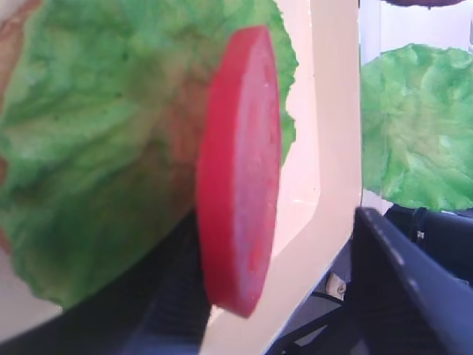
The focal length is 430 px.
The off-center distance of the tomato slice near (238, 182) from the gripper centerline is 1 centimetre to the left.
